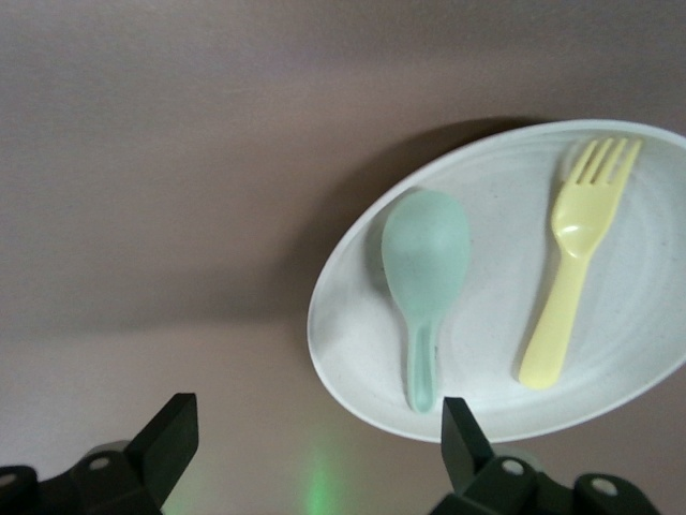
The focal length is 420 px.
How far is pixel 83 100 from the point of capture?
0.496 ft

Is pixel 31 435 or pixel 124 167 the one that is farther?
pixel 31 435

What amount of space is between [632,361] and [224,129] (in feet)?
0.801

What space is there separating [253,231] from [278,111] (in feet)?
0.182

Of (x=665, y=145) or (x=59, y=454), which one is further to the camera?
(x=59, y=454)

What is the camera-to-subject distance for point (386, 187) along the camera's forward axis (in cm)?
17.9

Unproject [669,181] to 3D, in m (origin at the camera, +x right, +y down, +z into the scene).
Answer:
(0.136, -0.034, 0.173)

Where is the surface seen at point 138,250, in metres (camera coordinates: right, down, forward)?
(-0.096, -0.005, 0.191)

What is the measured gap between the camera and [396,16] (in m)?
0.140

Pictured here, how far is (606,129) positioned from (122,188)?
0.190m

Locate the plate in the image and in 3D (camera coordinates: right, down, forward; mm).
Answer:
(482, 355), at (78, 53, 237)

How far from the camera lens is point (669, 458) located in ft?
1.053

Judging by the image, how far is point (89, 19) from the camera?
5.39 inches

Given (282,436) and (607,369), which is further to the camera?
(282,436)

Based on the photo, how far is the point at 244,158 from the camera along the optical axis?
167 millimetres

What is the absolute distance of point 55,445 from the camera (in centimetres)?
27.9

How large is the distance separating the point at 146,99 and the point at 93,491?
128 mm

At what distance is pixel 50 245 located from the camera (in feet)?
0.613
